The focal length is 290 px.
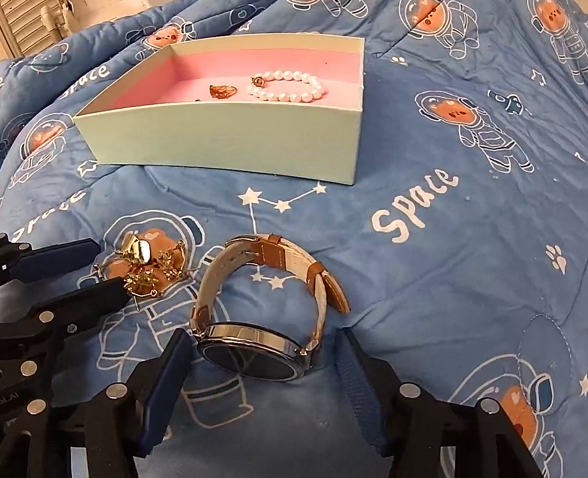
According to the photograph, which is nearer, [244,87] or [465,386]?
[465,386]

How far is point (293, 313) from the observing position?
12.2 centimetres

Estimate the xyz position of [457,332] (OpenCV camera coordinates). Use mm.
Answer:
(75, 40, 112)

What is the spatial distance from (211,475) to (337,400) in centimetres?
5.6

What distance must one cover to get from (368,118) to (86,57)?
34.9 centimetres

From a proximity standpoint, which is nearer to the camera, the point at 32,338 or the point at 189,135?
the point at 32,338

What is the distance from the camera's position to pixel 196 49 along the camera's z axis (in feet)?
0.796

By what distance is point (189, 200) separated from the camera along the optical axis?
0.163m

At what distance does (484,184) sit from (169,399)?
0.207 meters

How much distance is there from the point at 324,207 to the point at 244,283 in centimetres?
5.9

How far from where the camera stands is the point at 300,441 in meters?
0.089

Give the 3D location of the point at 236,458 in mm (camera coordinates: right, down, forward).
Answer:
(-19, 80, 83)

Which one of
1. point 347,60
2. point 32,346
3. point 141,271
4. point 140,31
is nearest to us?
point 32,346

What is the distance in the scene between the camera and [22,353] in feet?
0.222

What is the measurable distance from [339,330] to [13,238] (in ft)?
0.780

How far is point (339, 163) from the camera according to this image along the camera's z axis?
0.154 meters

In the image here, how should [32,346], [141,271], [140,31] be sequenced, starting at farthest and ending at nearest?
[140,31] > [141,271] > [32,346]

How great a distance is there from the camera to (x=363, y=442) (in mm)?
88

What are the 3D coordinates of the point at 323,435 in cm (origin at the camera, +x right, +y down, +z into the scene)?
(1.3, 7.2, 9.0)

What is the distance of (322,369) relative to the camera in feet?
0.352

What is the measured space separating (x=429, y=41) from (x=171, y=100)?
0.299 meters

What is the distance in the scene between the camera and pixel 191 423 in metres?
0.090

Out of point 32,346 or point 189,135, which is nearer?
point 32,346
